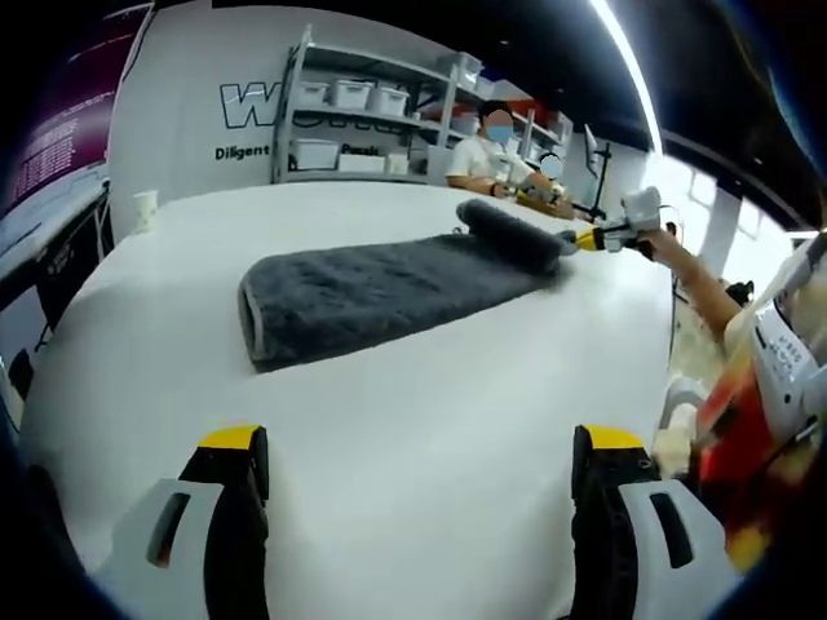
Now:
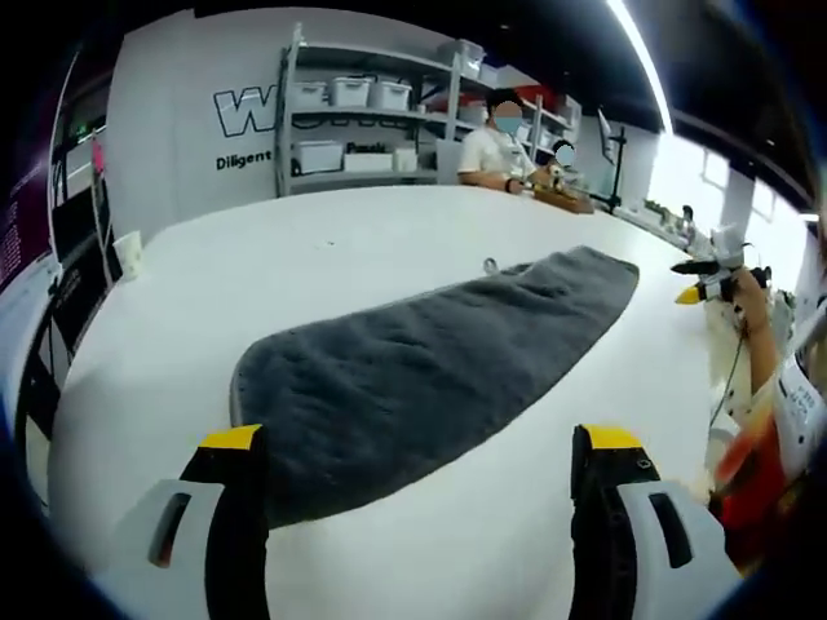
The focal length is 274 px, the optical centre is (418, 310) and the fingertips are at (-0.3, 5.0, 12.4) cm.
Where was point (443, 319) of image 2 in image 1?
[418, 253]
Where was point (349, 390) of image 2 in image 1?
[344, 282]
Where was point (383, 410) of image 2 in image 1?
[369, 292]
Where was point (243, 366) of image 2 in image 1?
[254, 269]
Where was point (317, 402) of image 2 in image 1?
[317, 286]
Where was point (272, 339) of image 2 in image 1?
[278, 256]
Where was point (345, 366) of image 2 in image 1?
[340, 270]
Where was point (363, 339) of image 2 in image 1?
[354, 258]
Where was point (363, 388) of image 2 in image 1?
[354, 281]
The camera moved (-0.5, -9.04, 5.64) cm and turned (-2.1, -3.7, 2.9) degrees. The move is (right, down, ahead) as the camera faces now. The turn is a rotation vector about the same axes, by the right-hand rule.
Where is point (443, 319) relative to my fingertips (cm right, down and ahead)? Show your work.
Same point in image 1: (418, 253)
Lens distortion: small
With the camera's turn undone = (418, 253) rotated by (2.1, 3.7, -2.9) degrees = (433, 242)
Disparity in y = 242 - 319 = -77 px
Pixels from centre = 242 - 310 = -68 px
Depth = (focal length * move down - pixels from centre * move ahead) / disparity = (274 * (-9.04) - (-68) * 5.64) / (-77) = (-2476.96 - (-383.52)) / (-77) = -2093.44 / (-77) = 27.2 cm
Right of the camera = (x - centre x) * depth / focal length = (443 - 418) * 27.2 / 274 = 2.5 cm
Down from the camera = (y - centre y) * depth / focal length = (319 - 310) * 27.2 / 274 = 0.9 cm
From the fingertips = (right, down, depth) - fingertips = (2.5, 0.9, 27.2) - (-0.3, 5.0, 12.4) = (2.8, -4.1, 14.8) cm
Would the fingertips close on that exact spot? no
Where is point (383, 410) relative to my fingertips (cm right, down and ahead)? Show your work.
Same point in image 1: (369, 292)
Lens distortion: small
With the camera's turn undone = (369, 292) rotated by (2.1, 3.7, -2.9) degrees = (386, 284)
Disparity in y = 284 - 410 = -126 px
Pixels from centre = 284 - 310 = -26 px
Depth = (focal length * move down - pixels from centre * move ahead) / disparity = (274 * (-9.04) - (-26) * 5.64) / (-126) = (-2476.96 - (-146.64)) / (-126) = -2330.32 / (-126) = 18.5 cm
Right of the camera: about -2.5 cm
Down from the camera: about 7.1 cm
From the fingertips = (right, down, depth) - fingertips = (-2.5, 7.1, 18.5) - (-0.3, 5.0, 12.4) = (-2.2, 2.1, 6.1) cm
Would the fingertips close on that exact spot? no
